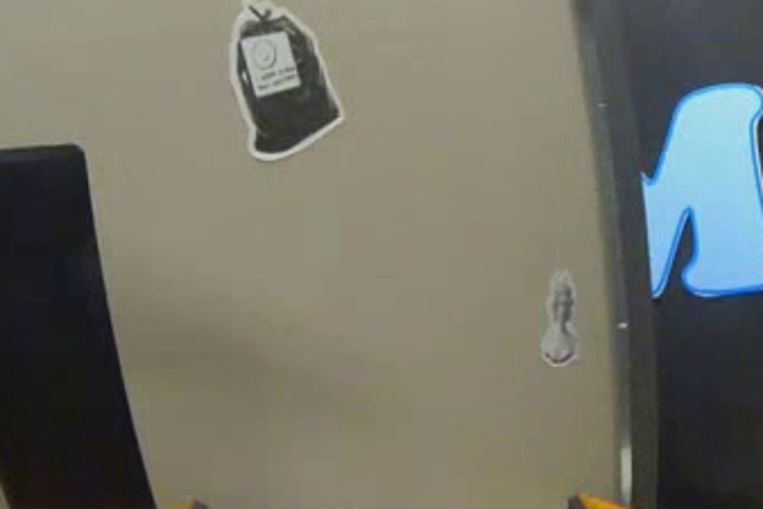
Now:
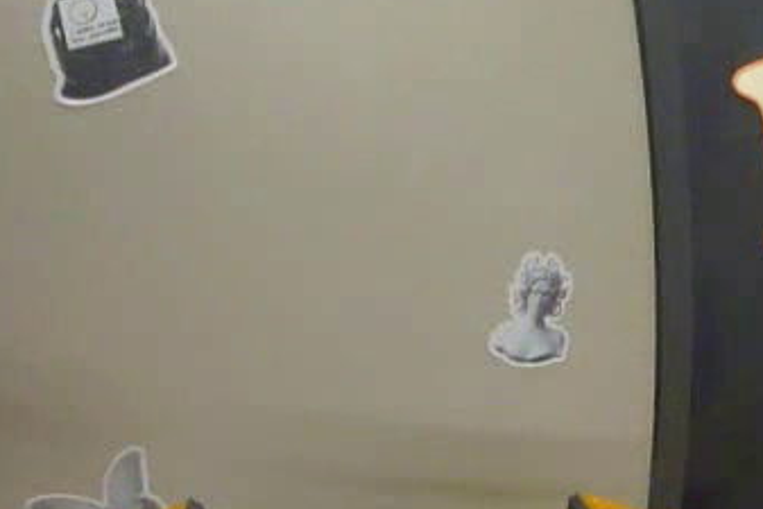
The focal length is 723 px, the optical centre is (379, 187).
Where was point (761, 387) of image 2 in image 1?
out of view
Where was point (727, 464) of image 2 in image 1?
out of view
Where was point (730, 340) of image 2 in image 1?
out of view
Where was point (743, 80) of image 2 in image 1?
out of view
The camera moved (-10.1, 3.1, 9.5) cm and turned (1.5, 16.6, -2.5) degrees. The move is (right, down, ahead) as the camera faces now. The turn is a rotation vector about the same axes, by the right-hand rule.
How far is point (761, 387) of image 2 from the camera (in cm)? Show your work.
In image 1: out of view, so can't triangulate
Depth by eye: about 75.6 cm
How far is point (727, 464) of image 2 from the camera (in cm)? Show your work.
In image 1: out of view, so can't triangulate
Depth by eye: about 73.8 cm
